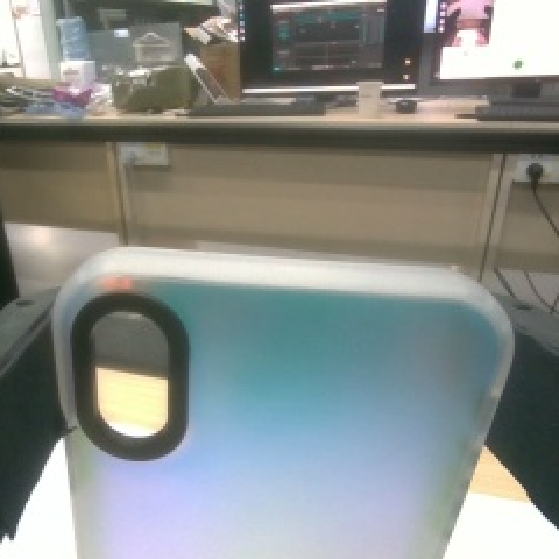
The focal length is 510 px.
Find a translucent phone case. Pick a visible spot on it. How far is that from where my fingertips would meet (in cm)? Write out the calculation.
Where the fingertips would meet: at (258, 310), depth ≈ 11.2 cm
Translucent phone case: at (341, 357), depth ≈ 6.9 cm
Ahead = object depth - fingertip depth = 6.9 - 11.2 = -4.3 cm
Right of the fingertips ≈ 0.8 cm
Down from the fingertips ≈ 0.4 cm
Straight-line distance = √(ahead² + right² + down²) = √((-4.3)² + 0.8² + 0.4²) = 4.4 cm
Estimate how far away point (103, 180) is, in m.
1.796
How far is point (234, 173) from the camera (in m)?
1.655
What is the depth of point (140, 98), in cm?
173.4
